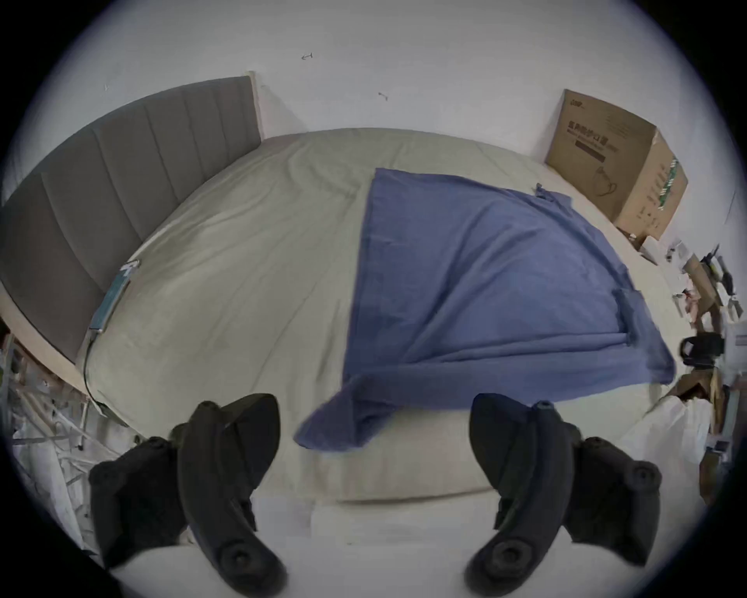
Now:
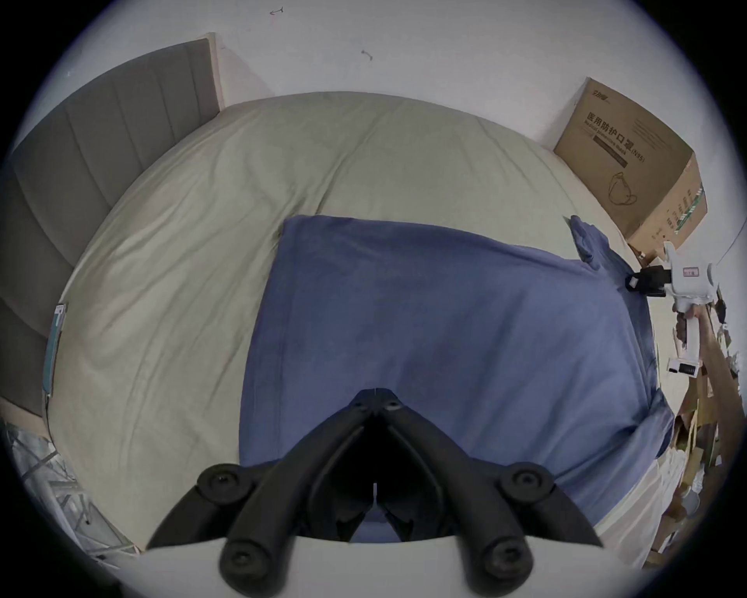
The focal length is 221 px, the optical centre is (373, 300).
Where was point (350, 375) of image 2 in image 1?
[415, 262]
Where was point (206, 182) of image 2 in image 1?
[285, 182]
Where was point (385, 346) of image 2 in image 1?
[432, 251]
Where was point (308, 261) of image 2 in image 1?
[380, 217]
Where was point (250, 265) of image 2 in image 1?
[342, 219]
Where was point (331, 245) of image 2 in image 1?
[392, 211]
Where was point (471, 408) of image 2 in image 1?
[489, 283]
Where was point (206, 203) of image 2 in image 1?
[293, 192]
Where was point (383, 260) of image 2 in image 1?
[423, 218]
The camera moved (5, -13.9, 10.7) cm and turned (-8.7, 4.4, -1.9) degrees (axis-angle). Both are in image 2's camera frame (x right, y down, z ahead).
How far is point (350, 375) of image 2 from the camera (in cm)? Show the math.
Same point in image 1: (415, 262)
Lens distortion: small
Without the rotation = (415, 262) rotated by (8.7, -4.4, 1.9) degrees = (401, 228)
Parallax in y = 228 - 375 = -147 px
Pixels from centre = 228 - 300 = -72 px
Depth = (focal length * move down - pixels from centre * move ahead) / parallax = (221 * (-13.9) - (-72) * 10.7) / (-147) = (-3071.9 - (-770.4)) / (-147) = -2301.5 / (-147) = 15.7 cm
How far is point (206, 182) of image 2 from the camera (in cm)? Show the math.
Same point in image 1: (285, 182)
Lens distortion: too large to triangulate
Depth: about 24.9 cm
